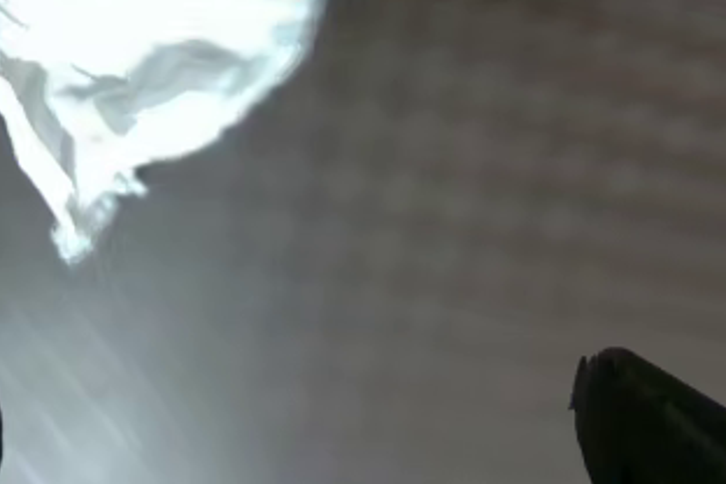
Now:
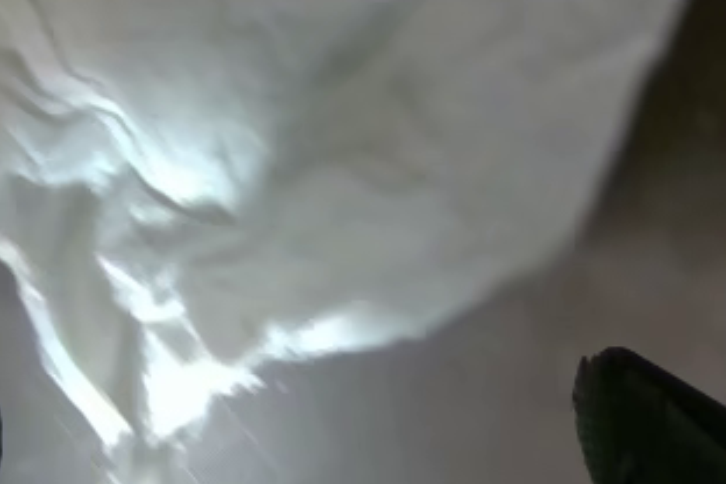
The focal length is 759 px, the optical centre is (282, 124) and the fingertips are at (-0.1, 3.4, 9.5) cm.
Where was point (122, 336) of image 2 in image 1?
[63, 141]
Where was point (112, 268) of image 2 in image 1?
[56, 105]
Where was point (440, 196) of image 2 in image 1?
[231, 60]
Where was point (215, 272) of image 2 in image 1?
[115, 105]
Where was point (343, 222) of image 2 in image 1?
[181, 78]
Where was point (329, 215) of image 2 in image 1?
[173, 75]
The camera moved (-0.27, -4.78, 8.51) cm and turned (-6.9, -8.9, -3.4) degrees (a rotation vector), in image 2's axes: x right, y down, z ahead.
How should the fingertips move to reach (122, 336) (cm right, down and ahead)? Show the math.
Same point in image 1: (63, 141)
Lens distortion: small
Corrected for the turn = (63, 141) rotated by (6.9, 8.9, 3.4) degrees = (188, 41)
Disparity in y = 41 - 336 = -295 px
Pixels from centre = 41 - 124 = -83 px
Depth = (focal length · move down - pixels from centre · move ahead) / disparity = (759 · (-4.78) - (-83) · 8.51) / (-295) = (-3628.02 - (-706.33)) / (-295) = -2921.69 / (-295) = 9.9 cm
Right of the camera = (x - centre x) · depth / focal length = (122 - 282) · 9.9 / 759 = -2.1 cm
Down from the camera = (y - centre y) · depth / focal length = (336 - 124) · 9.9 / 759 = 2.8 cm
From the fingertips = (right, down, depth) - fingertips = (-2.1, 2.8, 9.9) - (-0.1, 3.4, 9.5) = (-2.0, -0.6, 0.4) cm
Is that point where the fingertips would close? maybe
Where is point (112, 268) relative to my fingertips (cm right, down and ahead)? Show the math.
Same point in image 1: (56, 105)
Lens distortion: small
Corrected for the turn = (56, 105) rotated by (6.9, 8.9, 3.4) degrees = (182, 5)
Disparity in y = 5 - 268 = -263 px
Pixels from centre = 5 - 124 = -119 px
Depth = (focal length · move down - pixels from centre · move ahead) / disparity = (759 · (-4.78) - (-119) · 8.51) / (-263) = (-3628.02 - (-1012.69)) / (-263) = -2615.33 / (-263) = 9.9 cm
Right of the camera = (x - centre x) · depth / focal length = (112 - 282) · 9.9 / 759 = -2.2 cm
Down from the camera = (y - centre y) · depth / focal length = (268 - 124) · 9.9 / 759 = 1.9 cm
From the fingertips = (right, down, depth) - fingertips = (-2.2, 1.9, 9.9) - (-0.1, 3.4, 9.5) = (-2.1, -1.5, 0.4) cm
Is that point where the fingertips would close? maybe
